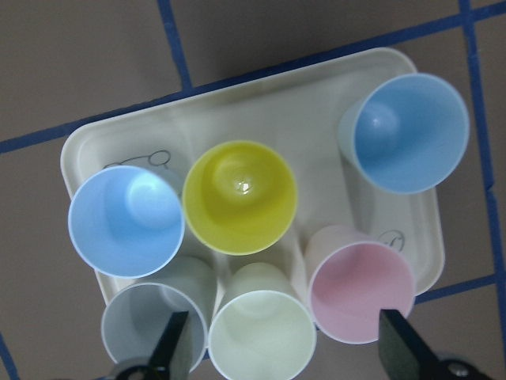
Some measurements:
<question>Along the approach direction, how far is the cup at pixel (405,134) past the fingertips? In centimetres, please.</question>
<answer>Close to 14.5 cm.</answer>
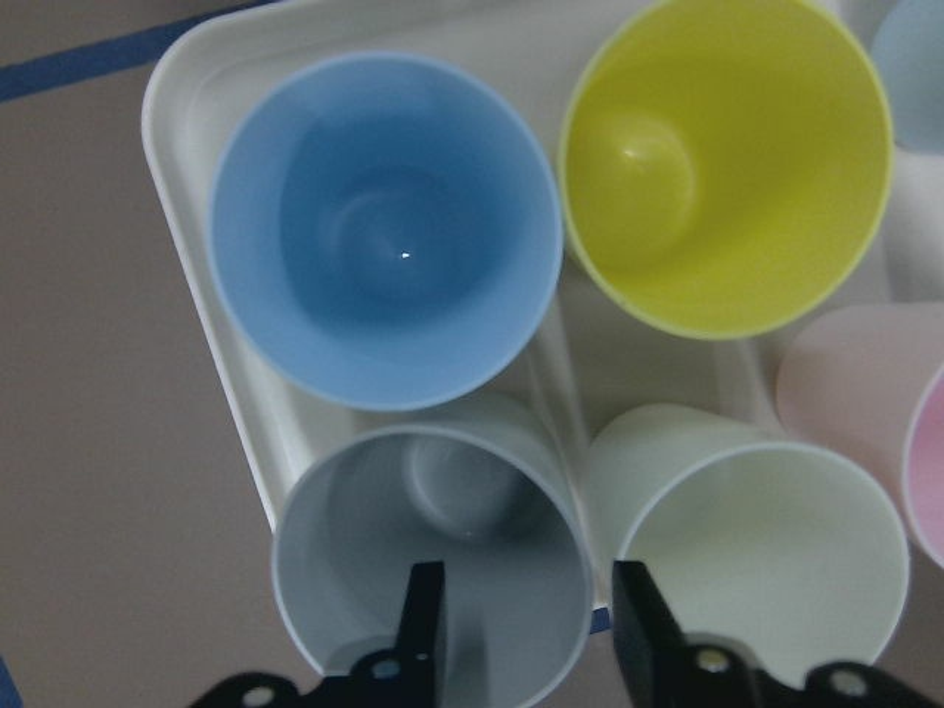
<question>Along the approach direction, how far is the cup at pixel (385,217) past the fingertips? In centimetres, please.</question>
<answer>Close to 7.3 cm.</answer>
